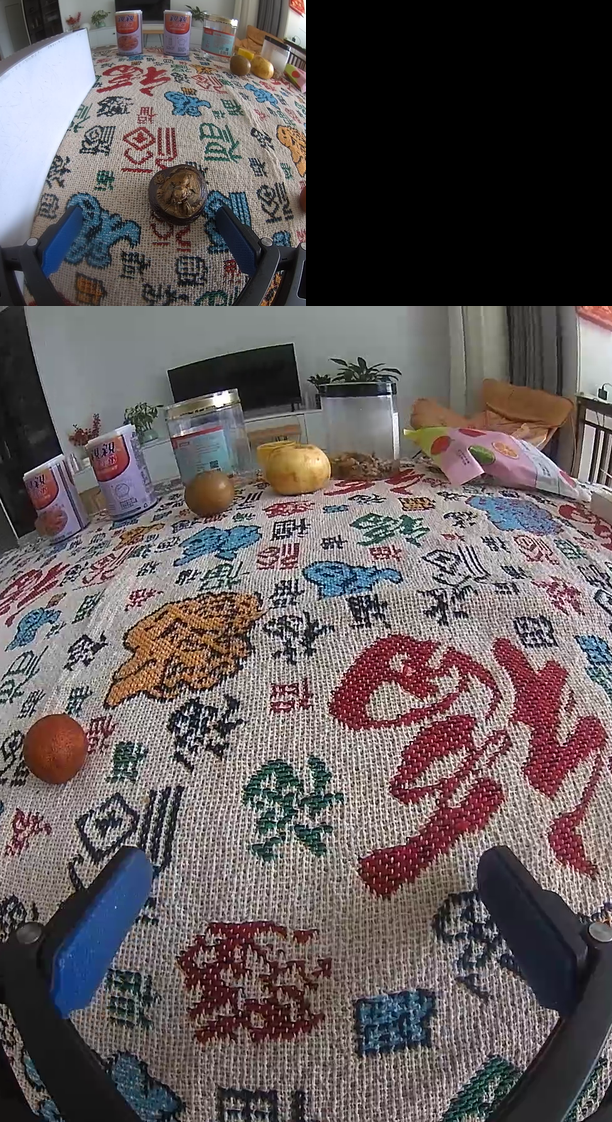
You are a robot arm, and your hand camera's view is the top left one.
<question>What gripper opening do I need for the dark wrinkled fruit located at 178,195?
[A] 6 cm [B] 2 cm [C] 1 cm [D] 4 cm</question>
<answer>[D]</answer>
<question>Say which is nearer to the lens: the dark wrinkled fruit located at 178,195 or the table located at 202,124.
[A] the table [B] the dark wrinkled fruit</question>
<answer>[B]</answer>
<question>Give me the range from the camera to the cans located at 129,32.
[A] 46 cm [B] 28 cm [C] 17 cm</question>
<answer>[B]</answer>
